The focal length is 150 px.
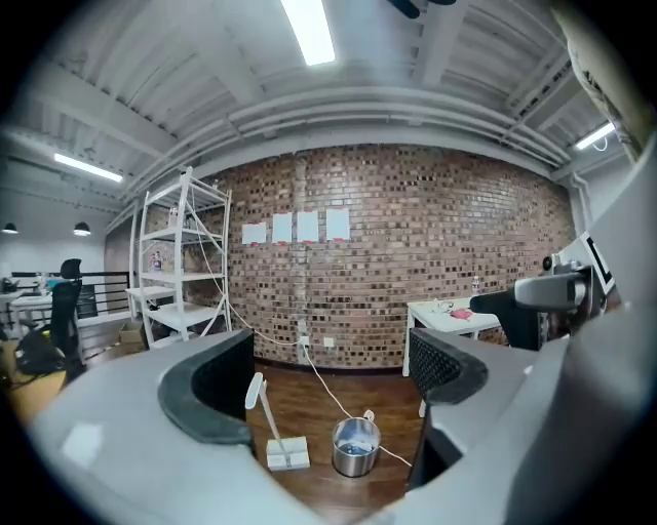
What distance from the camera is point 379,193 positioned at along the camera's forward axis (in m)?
1.38

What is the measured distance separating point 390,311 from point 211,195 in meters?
2.13

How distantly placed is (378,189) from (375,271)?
776 millimetres

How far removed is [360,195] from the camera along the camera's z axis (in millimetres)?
1397

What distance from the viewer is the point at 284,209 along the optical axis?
1.49 meters

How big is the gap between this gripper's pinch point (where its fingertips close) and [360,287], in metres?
1.30

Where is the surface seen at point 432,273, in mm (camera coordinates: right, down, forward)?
(926, 150, 1287)

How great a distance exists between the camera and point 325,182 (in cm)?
144.5

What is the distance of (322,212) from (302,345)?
1.31 meters

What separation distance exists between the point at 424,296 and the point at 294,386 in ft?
4.78

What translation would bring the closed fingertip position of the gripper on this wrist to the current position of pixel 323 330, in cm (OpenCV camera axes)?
(-8.7, 64.6, 127.8)

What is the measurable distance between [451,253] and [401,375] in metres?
1.28

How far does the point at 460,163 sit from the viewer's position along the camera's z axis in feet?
4.17

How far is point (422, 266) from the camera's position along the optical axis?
1302 millimetres

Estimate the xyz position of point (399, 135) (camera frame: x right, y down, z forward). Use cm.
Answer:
(73.7, -132.7, 136.3)

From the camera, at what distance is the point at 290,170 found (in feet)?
4.92

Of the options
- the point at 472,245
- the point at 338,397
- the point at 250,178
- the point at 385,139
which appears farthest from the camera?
the point at 250,178

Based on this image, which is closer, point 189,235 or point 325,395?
point 325,395

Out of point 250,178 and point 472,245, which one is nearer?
point 472,245

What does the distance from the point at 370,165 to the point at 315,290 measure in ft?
4.38

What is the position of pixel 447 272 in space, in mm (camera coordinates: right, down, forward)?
(1081, 144, 1268)

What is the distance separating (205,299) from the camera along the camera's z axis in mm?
1576

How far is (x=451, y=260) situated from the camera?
4.154ft

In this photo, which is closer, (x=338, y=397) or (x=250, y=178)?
(x=338, y=397)

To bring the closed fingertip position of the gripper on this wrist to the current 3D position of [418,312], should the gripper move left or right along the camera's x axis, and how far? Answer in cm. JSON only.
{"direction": "right", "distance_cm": 64.3}

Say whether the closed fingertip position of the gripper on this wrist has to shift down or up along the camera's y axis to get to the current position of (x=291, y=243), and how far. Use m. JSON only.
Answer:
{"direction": "up", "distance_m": 0.184}

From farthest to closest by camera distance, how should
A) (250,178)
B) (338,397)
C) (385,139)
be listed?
(250,178) → (385,139) → (338,397)
